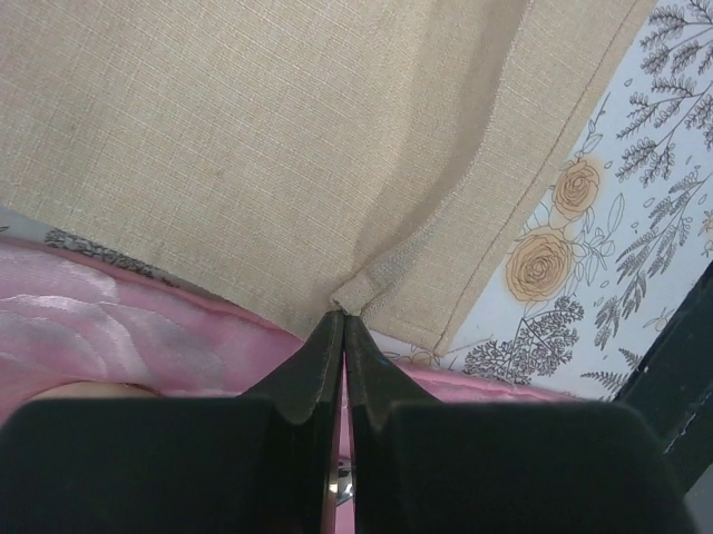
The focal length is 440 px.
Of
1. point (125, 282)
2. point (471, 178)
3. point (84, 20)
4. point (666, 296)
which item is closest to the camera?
point (84, 20)

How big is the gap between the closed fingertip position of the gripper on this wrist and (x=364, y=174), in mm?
62

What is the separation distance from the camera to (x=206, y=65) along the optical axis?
5.74 inches

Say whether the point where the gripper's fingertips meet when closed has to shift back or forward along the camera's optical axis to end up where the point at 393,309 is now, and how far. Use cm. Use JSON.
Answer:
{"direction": "forward", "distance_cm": 5.4}

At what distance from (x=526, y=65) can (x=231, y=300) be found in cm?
15.7

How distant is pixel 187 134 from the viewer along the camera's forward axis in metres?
0.151

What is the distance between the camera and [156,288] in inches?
6.34

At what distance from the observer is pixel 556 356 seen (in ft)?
0.806

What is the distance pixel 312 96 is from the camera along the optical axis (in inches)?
6.21

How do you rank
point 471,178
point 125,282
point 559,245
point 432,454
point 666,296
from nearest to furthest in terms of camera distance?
point 432,454, point 125,282, point 471,178, point 559,245, point 666,296

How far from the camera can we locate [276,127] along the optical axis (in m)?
0.157

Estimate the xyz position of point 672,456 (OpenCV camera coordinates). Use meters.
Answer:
(0.230, 0.132, 0.306)

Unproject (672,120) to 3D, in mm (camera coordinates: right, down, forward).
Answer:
(161, -75, 214)

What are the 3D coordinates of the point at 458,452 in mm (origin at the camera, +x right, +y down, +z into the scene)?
(8, 13, 31)

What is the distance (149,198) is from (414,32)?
0.116 meters

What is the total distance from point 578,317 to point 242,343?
183 mm

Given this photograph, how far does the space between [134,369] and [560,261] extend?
0.205 metres

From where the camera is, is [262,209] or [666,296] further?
[666,296]

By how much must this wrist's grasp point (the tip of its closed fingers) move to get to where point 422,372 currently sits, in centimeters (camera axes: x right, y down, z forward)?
(3.8, 3.1, 6.1)

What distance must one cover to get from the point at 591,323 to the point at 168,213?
0.225 meters

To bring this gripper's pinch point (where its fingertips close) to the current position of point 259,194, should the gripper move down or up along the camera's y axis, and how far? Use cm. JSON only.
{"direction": "up", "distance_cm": 4.7}

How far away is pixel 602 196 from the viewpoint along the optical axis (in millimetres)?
218

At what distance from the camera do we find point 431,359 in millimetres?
222

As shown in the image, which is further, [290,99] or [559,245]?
[559,245]

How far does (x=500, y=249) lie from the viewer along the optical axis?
0.694 ft

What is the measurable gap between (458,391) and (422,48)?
0.502 feet
